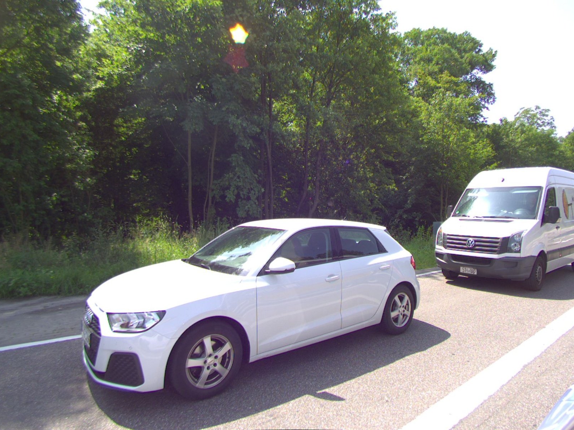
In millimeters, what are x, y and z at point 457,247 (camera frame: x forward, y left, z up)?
(7381, -3572, -650)

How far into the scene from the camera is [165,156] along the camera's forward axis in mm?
20704

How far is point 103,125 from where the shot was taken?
18617 millimetres

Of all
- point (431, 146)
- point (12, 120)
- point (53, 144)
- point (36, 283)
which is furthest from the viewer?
point (431, 146)

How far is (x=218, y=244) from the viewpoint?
4.41m

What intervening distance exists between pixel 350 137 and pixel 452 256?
12.2 metres

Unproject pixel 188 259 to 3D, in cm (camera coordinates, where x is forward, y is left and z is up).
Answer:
(411, 113, -49)

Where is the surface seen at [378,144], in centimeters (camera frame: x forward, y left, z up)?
(1948, -504, 372)

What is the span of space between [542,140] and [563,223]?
155 feet

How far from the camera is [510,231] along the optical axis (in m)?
6.70

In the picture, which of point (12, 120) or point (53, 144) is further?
point (53, 144)

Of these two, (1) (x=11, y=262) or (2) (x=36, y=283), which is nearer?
(2) (x=36, y=283)

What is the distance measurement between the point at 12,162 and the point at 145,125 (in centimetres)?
564

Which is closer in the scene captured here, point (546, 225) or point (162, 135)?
point (546, 225)

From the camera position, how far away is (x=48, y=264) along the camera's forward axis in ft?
26.3

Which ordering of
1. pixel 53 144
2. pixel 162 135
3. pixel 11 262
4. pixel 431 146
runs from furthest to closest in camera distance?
pixel 431 146
pixel 162 135
pixel 53 144
pixel 11 262

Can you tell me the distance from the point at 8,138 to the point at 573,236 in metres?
13.9

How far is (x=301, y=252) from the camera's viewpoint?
402 centimetres

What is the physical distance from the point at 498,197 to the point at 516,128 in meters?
35.8

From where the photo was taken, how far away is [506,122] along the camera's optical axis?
4020 centimetres

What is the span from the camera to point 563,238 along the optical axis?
778cm

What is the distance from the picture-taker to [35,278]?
21.5ft

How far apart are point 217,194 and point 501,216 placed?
29.5 ft
